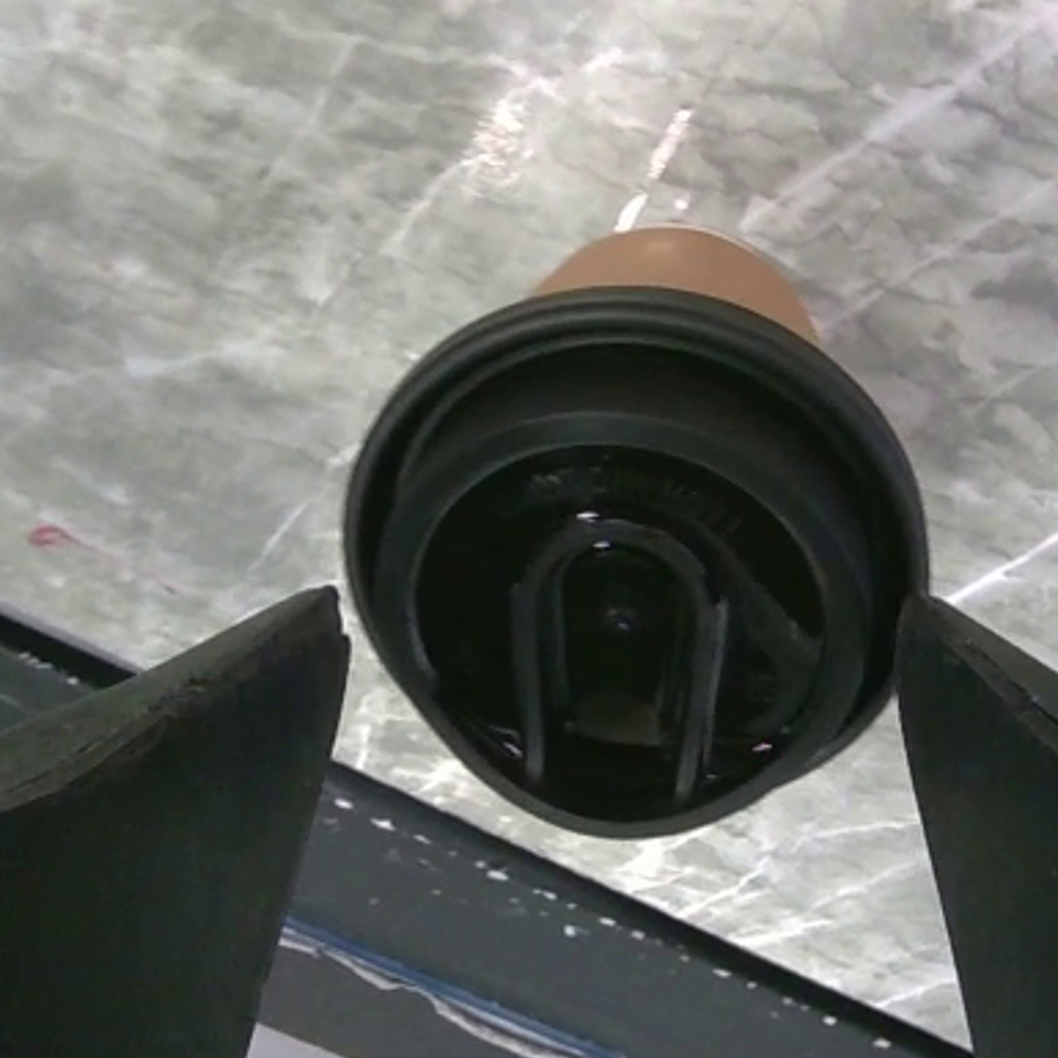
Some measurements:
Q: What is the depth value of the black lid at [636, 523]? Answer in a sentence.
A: By my estimate, the black lid at [636, 523] is 145 millimetres from the camera.
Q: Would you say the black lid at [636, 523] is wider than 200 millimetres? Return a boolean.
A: False
